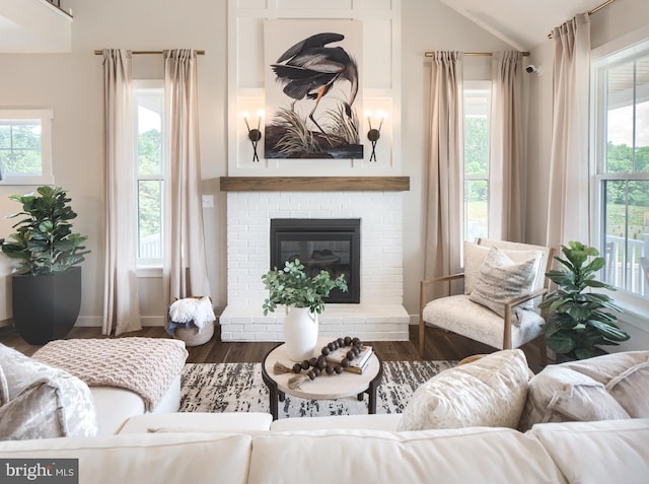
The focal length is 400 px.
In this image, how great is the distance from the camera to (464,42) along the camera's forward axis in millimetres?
3738

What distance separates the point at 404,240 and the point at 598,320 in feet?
5.72

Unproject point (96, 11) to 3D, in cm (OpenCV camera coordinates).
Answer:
(-210, -212, 369)

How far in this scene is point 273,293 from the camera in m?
2.00

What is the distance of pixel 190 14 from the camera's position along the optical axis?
370 cm

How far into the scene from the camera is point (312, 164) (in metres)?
3.70

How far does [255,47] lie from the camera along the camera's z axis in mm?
3674

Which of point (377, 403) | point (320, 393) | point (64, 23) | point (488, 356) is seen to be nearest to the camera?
point (488, 356)

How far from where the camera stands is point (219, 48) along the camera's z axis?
12.2 ft

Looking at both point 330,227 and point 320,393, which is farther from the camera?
point 330,227

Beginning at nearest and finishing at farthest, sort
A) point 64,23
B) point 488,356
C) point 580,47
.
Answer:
point 488,356, point 580,47, point 64,23

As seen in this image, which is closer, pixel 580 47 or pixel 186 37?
pixel 580 47

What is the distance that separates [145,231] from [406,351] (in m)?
2.70

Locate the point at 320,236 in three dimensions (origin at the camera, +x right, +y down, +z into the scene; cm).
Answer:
(-3, -5, 375)

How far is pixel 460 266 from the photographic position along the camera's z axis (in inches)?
150

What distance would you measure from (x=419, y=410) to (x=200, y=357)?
2.55 meters

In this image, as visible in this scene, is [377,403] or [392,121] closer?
[377,403]

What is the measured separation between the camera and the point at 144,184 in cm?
389

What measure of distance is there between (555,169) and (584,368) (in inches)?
93.3

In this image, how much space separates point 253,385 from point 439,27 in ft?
11.5

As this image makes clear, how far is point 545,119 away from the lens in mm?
3529

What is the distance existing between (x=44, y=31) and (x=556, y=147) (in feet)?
14.0

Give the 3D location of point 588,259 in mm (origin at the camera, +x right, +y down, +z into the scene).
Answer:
(1925, 126, 2916)
